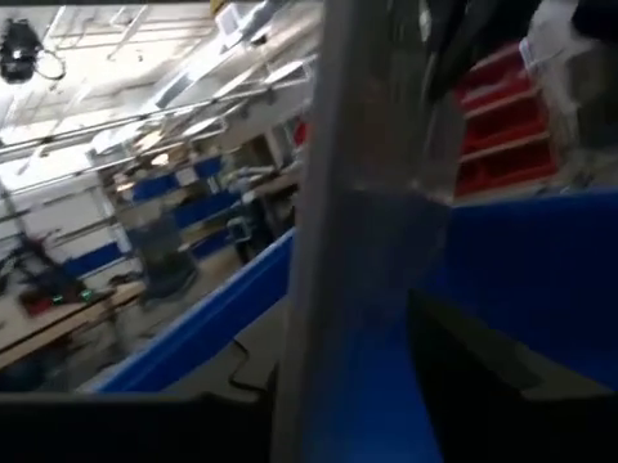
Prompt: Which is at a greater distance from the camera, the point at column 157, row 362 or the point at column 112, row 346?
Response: point at column 112, row 346

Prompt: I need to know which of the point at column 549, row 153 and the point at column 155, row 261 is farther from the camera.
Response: point at column 155, row 261

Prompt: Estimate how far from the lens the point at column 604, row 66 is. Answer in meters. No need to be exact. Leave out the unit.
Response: 2.8

